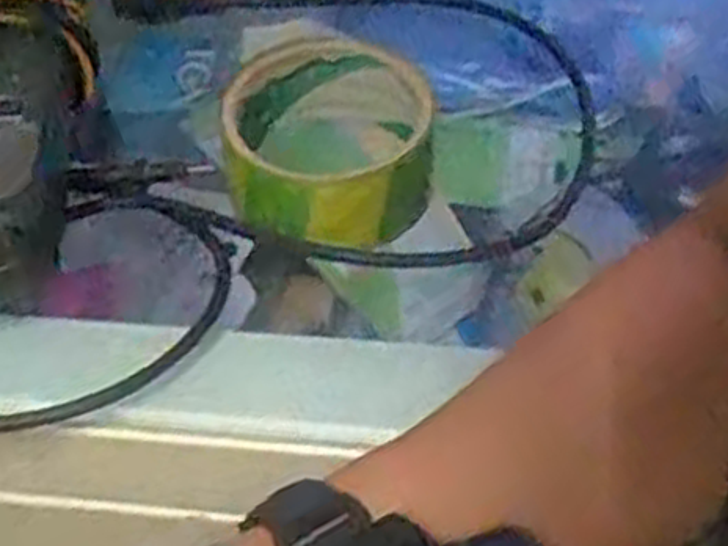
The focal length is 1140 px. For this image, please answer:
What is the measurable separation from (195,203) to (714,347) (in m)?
0.23

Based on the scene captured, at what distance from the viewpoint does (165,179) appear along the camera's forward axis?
1.570ft

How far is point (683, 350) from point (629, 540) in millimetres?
64

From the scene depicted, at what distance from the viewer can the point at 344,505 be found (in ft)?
1.08

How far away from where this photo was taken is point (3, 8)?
0.47 m

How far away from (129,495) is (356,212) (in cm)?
14.6

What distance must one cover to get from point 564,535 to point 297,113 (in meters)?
0.23

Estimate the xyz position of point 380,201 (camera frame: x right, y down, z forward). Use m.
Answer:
(0.006, -0.029, 0.454)

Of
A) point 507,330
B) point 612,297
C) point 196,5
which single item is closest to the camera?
point 612,297

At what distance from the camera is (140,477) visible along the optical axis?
0.45m

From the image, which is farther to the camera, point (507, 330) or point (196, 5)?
point (507, 330)

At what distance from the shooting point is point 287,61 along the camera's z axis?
0.48 m

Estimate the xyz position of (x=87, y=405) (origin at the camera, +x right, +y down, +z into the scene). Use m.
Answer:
(-0.098, 0.047, 0.399)

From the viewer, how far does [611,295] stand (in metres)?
0.38

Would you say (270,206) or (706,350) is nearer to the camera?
(706,350)

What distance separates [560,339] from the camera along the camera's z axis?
0.37 m

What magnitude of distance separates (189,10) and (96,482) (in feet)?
0.78

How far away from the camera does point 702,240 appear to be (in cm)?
37.9

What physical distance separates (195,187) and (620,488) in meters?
0.23

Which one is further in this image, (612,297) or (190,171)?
(190,171)

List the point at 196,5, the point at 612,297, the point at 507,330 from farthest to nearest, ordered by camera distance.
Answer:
the point at 507,330, the point at 196,5, the point at 612,297

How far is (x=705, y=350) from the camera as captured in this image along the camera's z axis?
35.9 centimetres

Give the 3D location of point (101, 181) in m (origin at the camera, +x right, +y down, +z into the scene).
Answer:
(-0.111, -0.039, 0.474)
